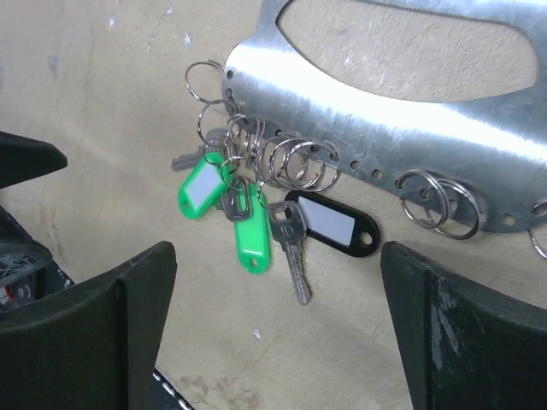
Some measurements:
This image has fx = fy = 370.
Q1. quick check: point column 427, row 343 or point column 20, row 356 closer to cam?
A1. point column 20, row 356

Q2. Find the depth of point column 347, row 390.
A2. ~17.7 cm

Q3. Does point column 405, row 112 lie beyond 20 cm of the camera?
A3. no

Q4. depth check: point column 370, row 212 vs point column 126, row 49, which is farther
A4. point column 126, row 49

